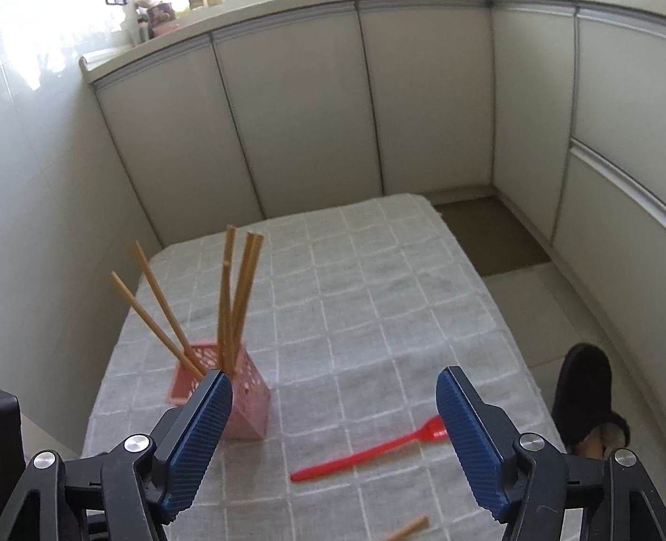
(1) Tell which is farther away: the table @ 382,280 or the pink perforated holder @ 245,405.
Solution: The table.
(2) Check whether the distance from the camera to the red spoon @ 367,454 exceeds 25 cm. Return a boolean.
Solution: True
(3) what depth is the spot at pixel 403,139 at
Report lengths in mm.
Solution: About 993 mm.
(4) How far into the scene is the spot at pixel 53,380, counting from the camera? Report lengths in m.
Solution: About 0.516 m.
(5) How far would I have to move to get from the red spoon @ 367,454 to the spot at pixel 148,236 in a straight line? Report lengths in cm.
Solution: About 102.1 cm.
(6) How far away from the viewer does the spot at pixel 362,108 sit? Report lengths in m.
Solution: About 0.923 m.
